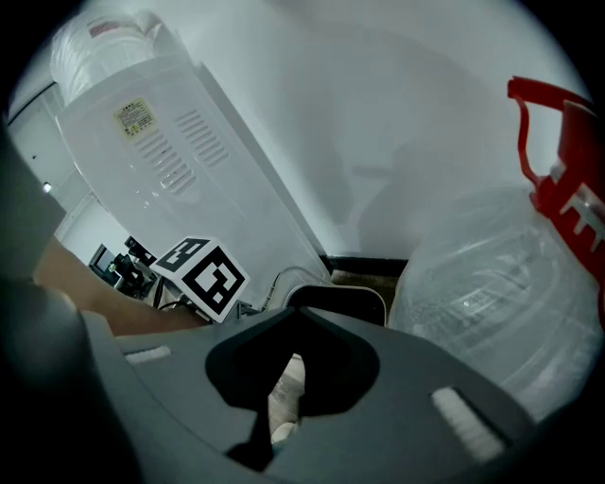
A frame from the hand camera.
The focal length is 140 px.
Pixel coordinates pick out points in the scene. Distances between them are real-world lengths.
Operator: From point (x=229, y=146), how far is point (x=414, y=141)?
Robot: About 32.6 cm
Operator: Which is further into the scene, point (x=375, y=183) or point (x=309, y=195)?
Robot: Point (x=309, y=195)
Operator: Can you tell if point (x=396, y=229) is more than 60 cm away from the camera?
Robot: No
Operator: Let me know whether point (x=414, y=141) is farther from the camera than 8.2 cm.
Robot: Yes
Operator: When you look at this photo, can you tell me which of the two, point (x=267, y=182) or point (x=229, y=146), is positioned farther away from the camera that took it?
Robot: Point (x=267, y=182)
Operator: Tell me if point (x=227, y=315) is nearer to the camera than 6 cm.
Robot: No
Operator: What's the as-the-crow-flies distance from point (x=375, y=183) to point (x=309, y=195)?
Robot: About 15.8 cm
